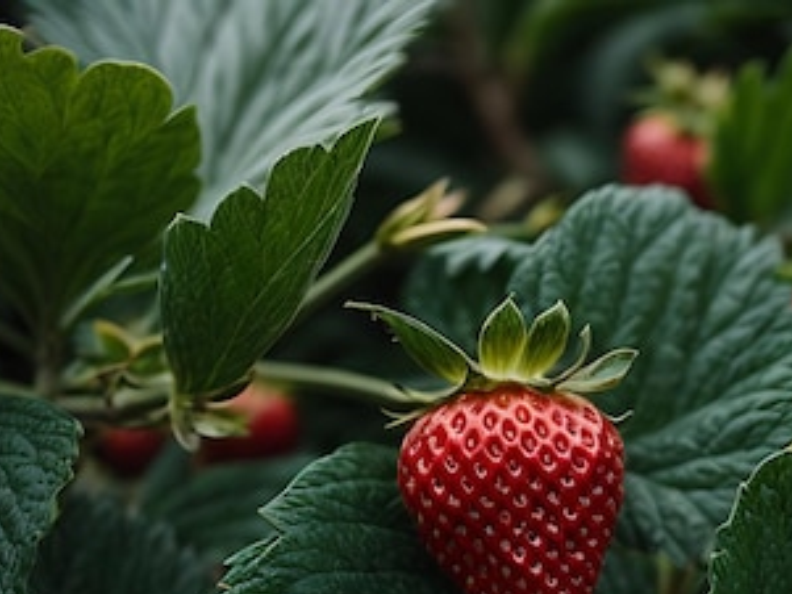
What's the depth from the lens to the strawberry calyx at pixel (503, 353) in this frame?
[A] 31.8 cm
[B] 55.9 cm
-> A
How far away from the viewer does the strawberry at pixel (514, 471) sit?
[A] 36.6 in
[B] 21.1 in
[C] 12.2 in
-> C
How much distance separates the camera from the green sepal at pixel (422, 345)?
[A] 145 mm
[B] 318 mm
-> B
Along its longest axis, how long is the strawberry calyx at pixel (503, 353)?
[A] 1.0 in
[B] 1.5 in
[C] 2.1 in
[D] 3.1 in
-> B
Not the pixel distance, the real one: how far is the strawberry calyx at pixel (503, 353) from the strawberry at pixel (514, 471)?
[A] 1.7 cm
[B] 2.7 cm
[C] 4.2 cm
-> A
